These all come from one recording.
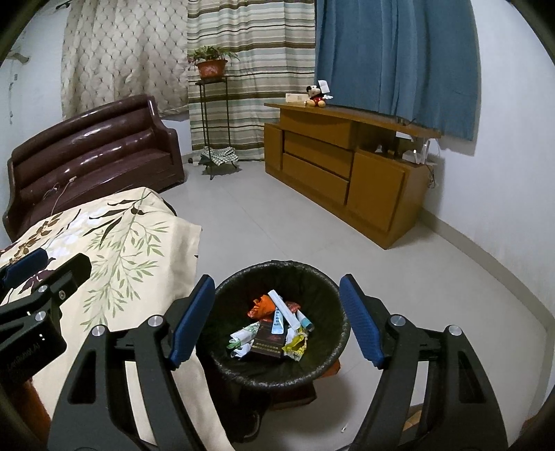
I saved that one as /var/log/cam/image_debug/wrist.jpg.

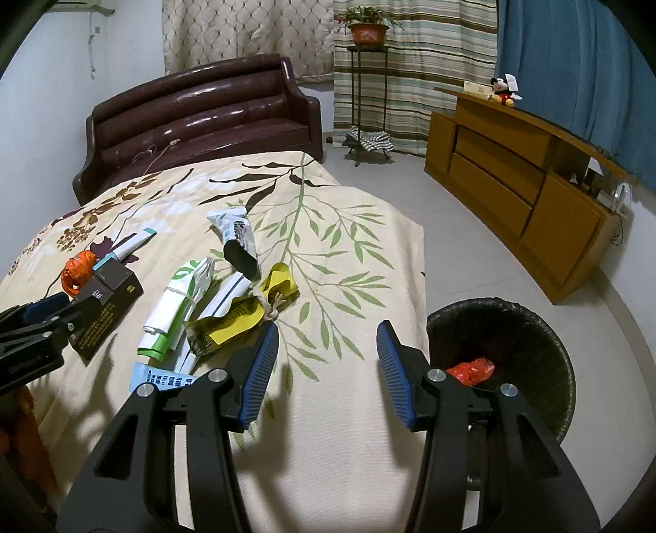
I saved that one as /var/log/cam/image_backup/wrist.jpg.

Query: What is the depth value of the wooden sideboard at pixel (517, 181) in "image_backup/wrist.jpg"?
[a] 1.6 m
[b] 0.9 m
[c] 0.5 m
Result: [b]
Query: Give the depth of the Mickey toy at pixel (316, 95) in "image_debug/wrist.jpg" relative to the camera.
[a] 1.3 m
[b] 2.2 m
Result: [a]
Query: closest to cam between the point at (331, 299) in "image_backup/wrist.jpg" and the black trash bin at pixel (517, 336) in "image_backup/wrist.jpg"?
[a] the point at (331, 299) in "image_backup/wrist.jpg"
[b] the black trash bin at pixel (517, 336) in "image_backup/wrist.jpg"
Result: [a]
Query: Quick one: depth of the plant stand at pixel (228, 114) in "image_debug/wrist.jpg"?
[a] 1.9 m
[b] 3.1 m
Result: [a]
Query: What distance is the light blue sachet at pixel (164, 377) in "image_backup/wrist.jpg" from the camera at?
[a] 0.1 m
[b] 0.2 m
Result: [a]
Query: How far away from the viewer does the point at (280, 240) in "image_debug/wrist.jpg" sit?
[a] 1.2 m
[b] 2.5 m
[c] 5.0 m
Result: [a]
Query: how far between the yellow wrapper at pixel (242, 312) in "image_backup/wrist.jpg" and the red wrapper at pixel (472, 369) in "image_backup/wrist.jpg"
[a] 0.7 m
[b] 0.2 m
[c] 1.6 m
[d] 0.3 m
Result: [d]
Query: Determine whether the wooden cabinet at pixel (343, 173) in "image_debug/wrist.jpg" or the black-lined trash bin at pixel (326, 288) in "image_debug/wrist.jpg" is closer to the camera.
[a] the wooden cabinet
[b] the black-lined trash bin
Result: [b]
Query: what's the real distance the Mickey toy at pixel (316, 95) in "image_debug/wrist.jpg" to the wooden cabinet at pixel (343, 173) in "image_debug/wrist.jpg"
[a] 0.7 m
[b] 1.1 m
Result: [a]
